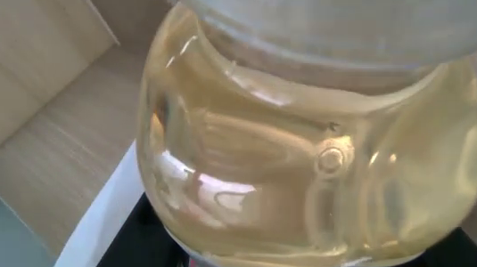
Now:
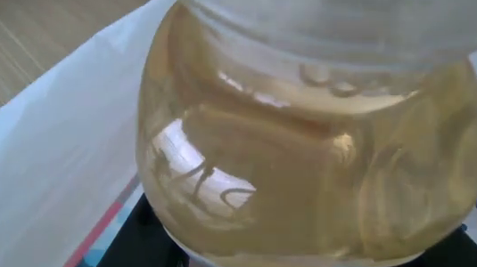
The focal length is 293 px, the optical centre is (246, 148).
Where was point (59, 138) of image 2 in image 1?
[133, 199]
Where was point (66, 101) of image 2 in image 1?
[134, 180]
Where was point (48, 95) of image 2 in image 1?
[126, 180]
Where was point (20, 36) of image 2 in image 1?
[70, 129]
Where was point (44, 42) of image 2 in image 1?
[87, 130]
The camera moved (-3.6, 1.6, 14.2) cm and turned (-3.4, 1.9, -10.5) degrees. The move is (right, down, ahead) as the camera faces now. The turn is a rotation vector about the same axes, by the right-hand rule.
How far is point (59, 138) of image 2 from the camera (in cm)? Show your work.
Same point in image 1: (133, 199)
Lens distortion: small
Without the rotation = (133, 199) rotated by (3.4, -1.9, 10.5) degrees = (117, 160)
Disparity in x = 117 − 59 = 58 px
Pixels from centre = 117 − 246 = -129 px
Depth = (focal length × move right − pixels from centre × move ahead) ÷ disparity = (293 × (-3.6) − (-129) × 14.2) ÷ 58 = (-1054.8 − (-1831.8)) ÷ 58 = 777 ÷ 58 = 13.4 cm
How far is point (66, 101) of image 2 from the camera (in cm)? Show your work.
Same point in image 1: (134, 180)
Lens distortion: small
Without the rotation = (134, 180) rotated by (3.4, -1.9, 10.5) degrees = (121, 141)
Disparity in x = 121 − 66 = 55 px
Pixels from centre = 121 − 246 = -125 px
Depth = (focal length × move right − pixels from centre × move ahead) ÷ disparity = (293 × (-3.6) − (-125) × 14.2) ÷ 55 = (-1054.8 − (-1775)) ÷ 55 = 720.2 ÷ 55 = 13.1 cm
